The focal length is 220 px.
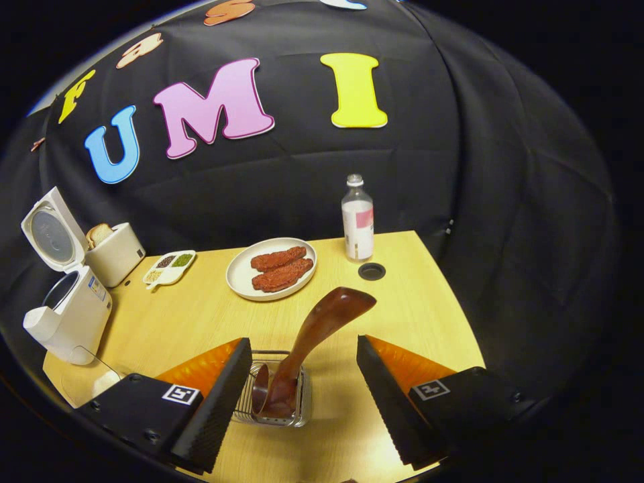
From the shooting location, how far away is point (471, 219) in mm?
592

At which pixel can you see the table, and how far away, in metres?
(193, 322), 0.337 metres

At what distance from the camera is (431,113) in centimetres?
46.5

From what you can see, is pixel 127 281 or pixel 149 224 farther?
pixel 149 224

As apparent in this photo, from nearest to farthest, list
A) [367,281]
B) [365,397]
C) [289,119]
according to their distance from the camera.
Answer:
[365,397], [367,281], [289,119]

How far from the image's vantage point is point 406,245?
0.461m

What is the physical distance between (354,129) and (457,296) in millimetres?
757

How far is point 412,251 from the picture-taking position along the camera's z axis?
17.19 inches

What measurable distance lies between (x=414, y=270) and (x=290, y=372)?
1.040ft

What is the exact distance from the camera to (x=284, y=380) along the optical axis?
148 mm

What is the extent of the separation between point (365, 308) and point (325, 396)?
189mm

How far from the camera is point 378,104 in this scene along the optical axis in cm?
45.9

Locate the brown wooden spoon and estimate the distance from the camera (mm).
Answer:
[320,325], 130 mm

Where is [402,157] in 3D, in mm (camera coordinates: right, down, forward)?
(239, -273, 552)

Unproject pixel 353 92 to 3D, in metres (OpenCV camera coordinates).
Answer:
(0.098, -0.448, 0.440)

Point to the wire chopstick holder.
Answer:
(304, 406)

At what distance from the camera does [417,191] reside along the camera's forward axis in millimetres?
613

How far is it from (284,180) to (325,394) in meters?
0.565

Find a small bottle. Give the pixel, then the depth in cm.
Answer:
[357,218], 38.5 cm

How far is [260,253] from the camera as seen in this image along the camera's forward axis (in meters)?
0.506

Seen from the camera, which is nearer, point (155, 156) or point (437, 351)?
point (437, 351)

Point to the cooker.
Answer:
(72, 322)
